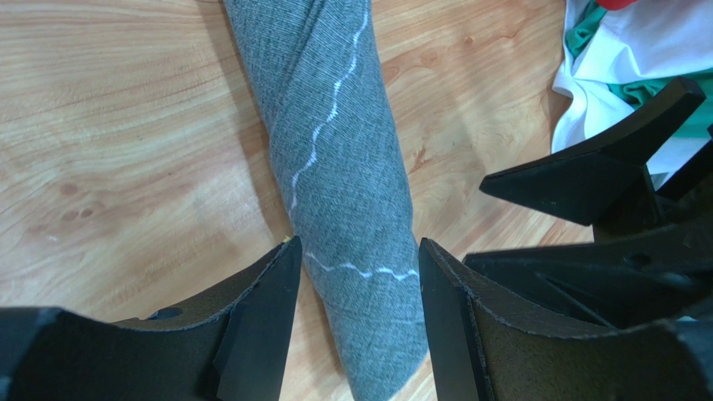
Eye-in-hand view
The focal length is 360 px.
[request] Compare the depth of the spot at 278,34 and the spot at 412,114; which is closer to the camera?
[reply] the spot at 278,34
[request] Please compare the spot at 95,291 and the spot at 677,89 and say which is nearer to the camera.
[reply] That would be the spot at 95,291.
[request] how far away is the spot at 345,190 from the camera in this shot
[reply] Maybe 0.173 metres.
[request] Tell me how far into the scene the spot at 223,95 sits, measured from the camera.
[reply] Estimated at 0.180 metres.
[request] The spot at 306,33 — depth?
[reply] Depth: 0.160 metres.
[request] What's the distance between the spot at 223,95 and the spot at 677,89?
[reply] Looks like 0.231 metres.
